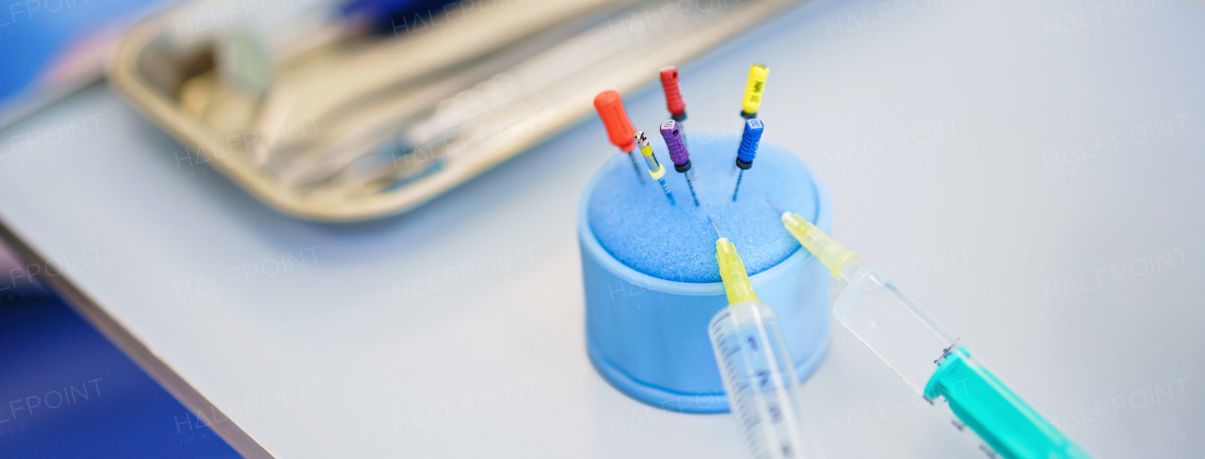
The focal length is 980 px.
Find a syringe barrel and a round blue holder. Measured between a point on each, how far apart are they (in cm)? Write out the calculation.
Syringe barrel: at (891, 325), depth ≈ 22.9 cm
Round blue holder: at (683, 269), depth ≈ 21.9 cm
Gap across the image ≈ 5.2 cm
Depth gap = 22.9 − 21.9 = 1.0 cm
Distance = √(gap across the image² + depth gap²) = √(5.2² + 1.0²) = 5.3 cm
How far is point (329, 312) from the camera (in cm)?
28.0
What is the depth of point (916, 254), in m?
0.276
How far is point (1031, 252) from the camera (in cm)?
27.0
